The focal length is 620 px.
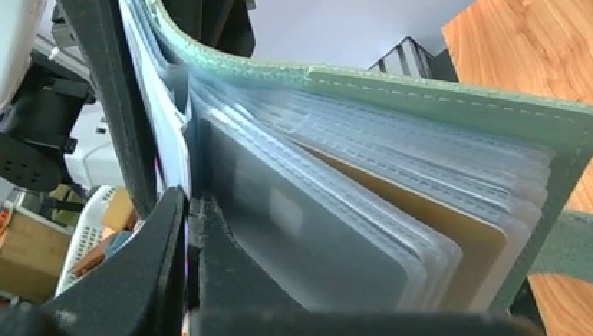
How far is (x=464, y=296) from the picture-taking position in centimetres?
12.6

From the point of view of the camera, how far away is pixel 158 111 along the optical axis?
0.147m

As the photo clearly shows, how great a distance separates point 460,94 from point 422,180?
0.018 metres

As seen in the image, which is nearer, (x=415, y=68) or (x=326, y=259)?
(x=326, y=259)

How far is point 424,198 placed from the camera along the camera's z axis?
0.390 ft

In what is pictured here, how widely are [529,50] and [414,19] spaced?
18.4cm

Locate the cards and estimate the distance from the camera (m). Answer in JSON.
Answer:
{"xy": [477, 234], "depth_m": 0.120}

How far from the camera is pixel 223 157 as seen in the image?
13.0cm

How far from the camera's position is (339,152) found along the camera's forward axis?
0.122m

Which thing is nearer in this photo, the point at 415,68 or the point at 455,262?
the point at 455,262

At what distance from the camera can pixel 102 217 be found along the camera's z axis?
3.585ft

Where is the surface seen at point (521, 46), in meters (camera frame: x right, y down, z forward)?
(0.212, -0.117, 0.612)

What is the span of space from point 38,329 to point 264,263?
10.7 centimetres

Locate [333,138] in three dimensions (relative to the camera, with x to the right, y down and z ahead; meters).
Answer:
(0.007, -0.006, 0.123)

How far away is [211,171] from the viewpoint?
0.444 feet

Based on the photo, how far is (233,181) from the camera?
13.3cm

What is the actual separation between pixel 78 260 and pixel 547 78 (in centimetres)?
80.7

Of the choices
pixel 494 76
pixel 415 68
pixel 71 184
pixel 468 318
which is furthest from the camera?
pixel 415 68
